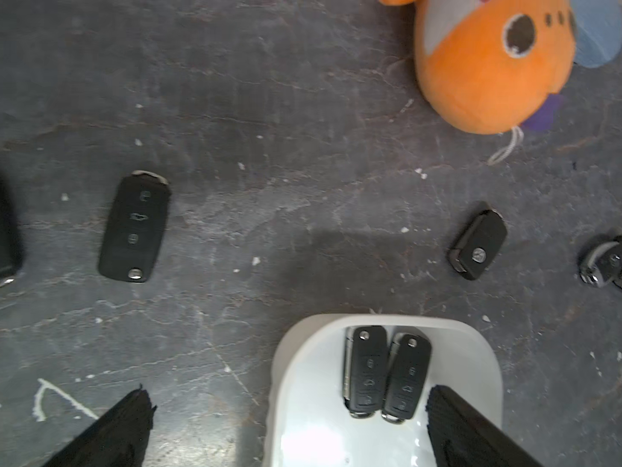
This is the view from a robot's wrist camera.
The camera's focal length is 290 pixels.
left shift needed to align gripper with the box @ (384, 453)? nope
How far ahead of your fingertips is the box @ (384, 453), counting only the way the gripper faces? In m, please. approximately 0.079 m
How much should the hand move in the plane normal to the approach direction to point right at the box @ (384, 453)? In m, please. right 0.081 m / down 0.168 m
